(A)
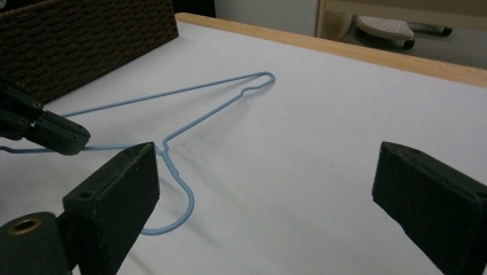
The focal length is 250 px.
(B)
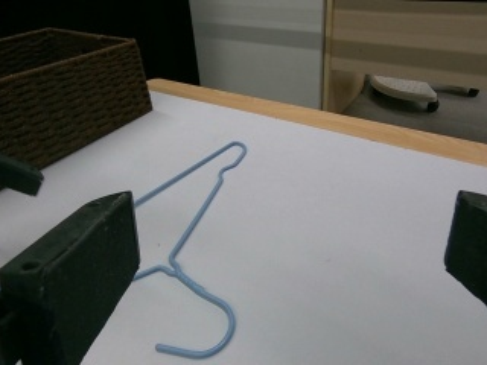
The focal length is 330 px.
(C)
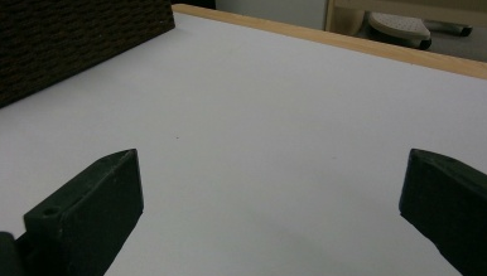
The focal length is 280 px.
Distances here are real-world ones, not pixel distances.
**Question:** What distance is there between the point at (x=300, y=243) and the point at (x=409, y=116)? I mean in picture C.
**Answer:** About 19.4 centimetres.

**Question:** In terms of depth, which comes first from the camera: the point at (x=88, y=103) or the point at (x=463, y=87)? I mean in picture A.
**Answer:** The point at (x=463, y=87).

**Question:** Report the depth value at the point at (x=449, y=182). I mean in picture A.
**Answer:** About 6.7 centimetres.

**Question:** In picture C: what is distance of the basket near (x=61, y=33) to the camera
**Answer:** About 39.0 centimetres.

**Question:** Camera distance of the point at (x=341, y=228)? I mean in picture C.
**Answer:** About 20.6 centimetres.

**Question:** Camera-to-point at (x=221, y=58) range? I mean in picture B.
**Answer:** About 169.1 centimetres.

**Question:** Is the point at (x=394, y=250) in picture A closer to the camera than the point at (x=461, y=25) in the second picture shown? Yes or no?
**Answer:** Yes.

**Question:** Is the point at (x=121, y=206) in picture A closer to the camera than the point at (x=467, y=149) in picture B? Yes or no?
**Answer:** Yes.

